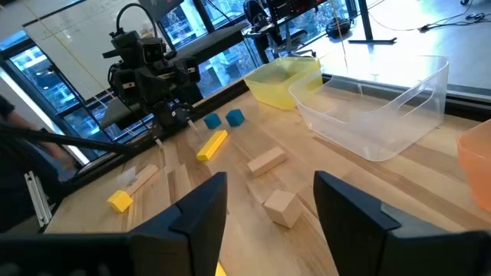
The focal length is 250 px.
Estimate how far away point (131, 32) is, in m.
0.552
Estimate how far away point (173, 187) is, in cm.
49.0
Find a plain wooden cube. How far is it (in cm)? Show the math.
Pixel: (281, 204)
Opposite edges: (269, 198), (298, 217)
Size in pixels = √((298 − 269)² + (217 − 198)²) = 35 px
Real size ≈ 4.1 cm
Distance = focal length × real size / size in pixels = 250 × 4.1 / 35 = 29.3 cm
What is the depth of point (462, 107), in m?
0.321
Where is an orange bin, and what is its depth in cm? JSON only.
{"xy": [474, 140], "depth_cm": 21.1}
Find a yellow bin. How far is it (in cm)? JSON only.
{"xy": [263, 84], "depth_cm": 57.0}
